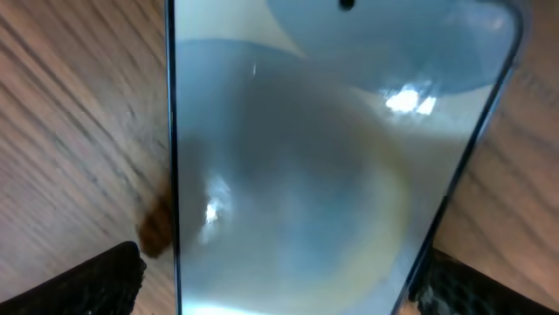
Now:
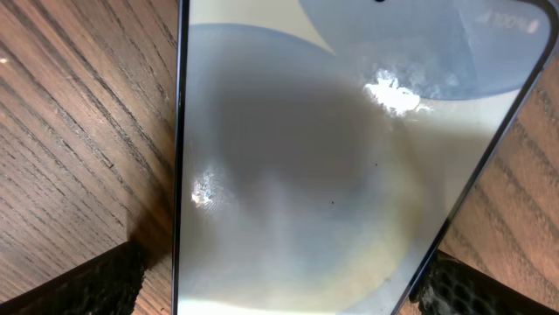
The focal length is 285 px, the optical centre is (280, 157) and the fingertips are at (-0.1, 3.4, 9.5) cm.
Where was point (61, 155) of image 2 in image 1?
[52, 172]
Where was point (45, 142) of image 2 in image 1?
[37, 162]
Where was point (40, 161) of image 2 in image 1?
[34, 178]
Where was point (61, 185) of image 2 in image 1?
[53, 198]
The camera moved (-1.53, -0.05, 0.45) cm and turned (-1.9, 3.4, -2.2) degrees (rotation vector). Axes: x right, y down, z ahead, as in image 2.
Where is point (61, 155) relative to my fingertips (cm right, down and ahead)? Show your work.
Same point in image 1: (52, 172)
Lens distortion: small
Corrected for the turn = (52, 172) rotated by (1.9, -3.4, 2.2) degrees = (23, 154)
Disparity in x = 23 − 61 = -38 px
Pixels from centre = 23 − 280 = -257 px
Depth = (focal length × move right − pixels from centre × move ahead) / disparity = (285 × (-1.53) − (-257) × 0.45) / (-38) = (-436.05 − (-115.65)) / (-38) = -320.4 / (-38) = 8.4 cm
Right of the camera = (x − centre x) × depth / focal length = (61 − 280) × 8.4 / 285 = -6.5 cm
Down from the camera = (y − centre y) × depth / focal length = (155 − 157) × 8.4 / 285 = -0.1 cm
From the fingertips = (right, down, depth) − fingertips = (-6.5, -0.1, 8.4) − (-0.1, 3.4, 9.5) = (-6.4, -3.5, -1.1) cm
Is that point where the fingertips would close? no
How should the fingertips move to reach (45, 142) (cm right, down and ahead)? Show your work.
Same point in image 1: (37, 162)
Lens distortion: small
Corrected for the turn = (37, 162) rotated by (1.9, -3.4, 2.2) degrees = (6, 142)
Disparity in x = 6 − 45 = -39 px
Pixels from centre = 6 − 280 = -274 px
Depth = (focal length × move right − pixels from centre × move ahead) / disparity = (285 × (-1.53) − (-274) × 0.45) / (-39) = (-436.05 − (-123.3)) / (-39) = -312.75 / (-39) = 8.0 cm
Right of the camera = (x − centre x) × depth / focal length = (45 − 280) × 8.0 / 285 = -6.6 cm
Down from the camera = (y − centre y) × depth / focal length = (142 − 157) × 8.0 / 285 = -0.4 cm
From the fingertips = (right, down, depth) − fingertips = (-6.6, -0.4, 8.0) − (-0.1, 3.4, 9.5) = (-6.5, -3.8, -1.5) cm
Is that point where the fingertips would close? no
